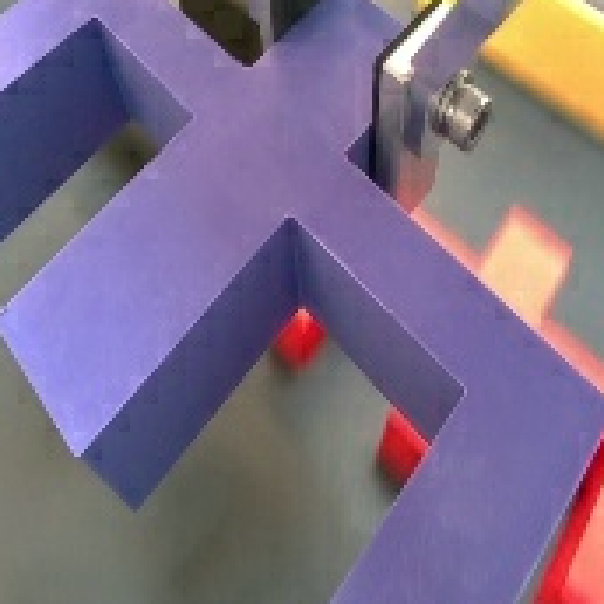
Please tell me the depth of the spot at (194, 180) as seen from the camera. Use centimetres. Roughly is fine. 13 cm.
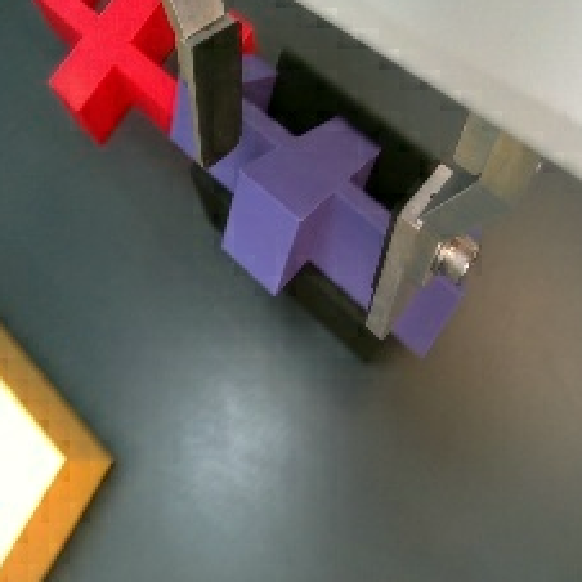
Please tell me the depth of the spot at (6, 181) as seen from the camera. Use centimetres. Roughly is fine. 27 cm.
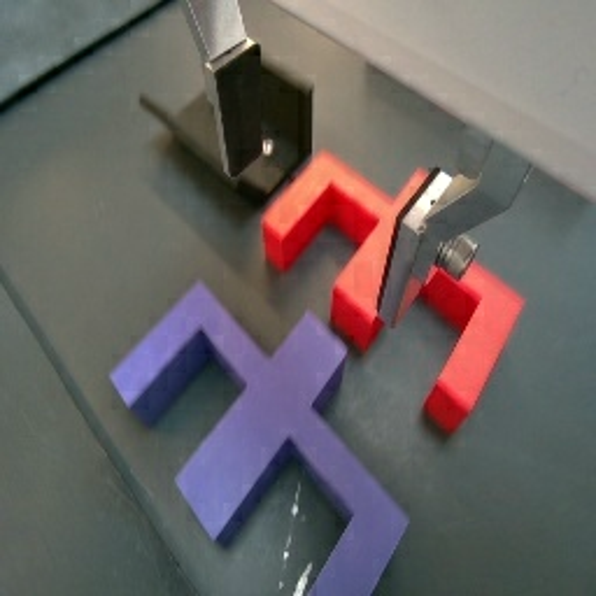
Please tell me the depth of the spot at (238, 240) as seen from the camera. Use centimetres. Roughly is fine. 28 cm.
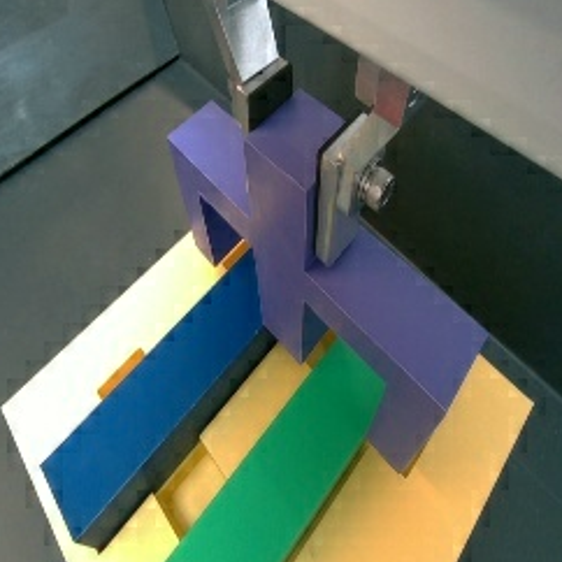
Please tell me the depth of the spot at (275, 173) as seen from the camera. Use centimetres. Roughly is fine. 13 cm.
